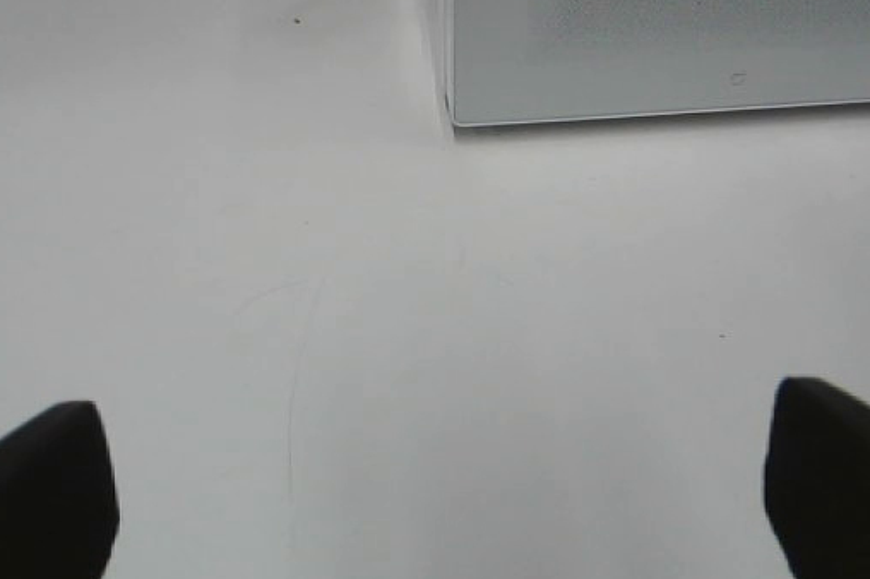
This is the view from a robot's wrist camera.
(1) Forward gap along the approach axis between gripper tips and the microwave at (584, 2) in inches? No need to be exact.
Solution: 16
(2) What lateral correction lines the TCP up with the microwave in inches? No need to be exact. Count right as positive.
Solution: +3
